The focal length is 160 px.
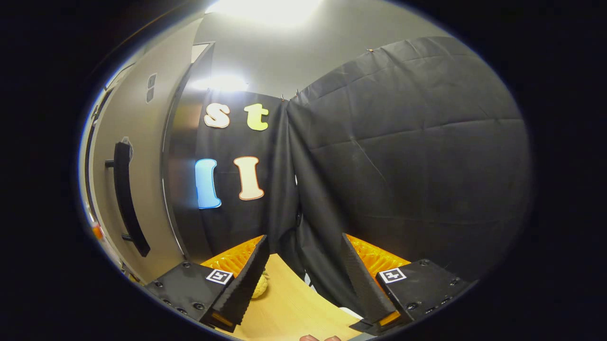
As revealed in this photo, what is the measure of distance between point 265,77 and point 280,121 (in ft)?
3.304

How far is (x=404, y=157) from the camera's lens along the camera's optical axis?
47.5cm

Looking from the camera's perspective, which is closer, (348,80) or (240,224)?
(348,80)

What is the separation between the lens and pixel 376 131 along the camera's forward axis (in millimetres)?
571

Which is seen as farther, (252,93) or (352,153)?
(252,93)

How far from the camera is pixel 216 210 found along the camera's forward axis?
2.401 feet

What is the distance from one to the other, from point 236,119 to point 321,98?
598 millimetres

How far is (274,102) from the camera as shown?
116.2cm

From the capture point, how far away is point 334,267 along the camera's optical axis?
2.756 feet

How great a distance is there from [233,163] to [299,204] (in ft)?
1.863

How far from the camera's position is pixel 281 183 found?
1067mm

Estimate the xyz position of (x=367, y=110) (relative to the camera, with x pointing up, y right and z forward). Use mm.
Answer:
(333, 292, 593)

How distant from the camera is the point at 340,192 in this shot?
0.759m

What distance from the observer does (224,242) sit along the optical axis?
2.352ft

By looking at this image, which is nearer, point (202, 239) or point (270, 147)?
point (202, 239)

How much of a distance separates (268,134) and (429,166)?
1039 millimetres

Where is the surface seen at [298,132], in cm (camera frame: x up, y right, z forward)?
(33.7, -3.8, 105.1)

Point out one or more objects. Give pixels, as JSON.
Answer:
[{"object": "light wooden tabletop", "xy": [289, 308]}]
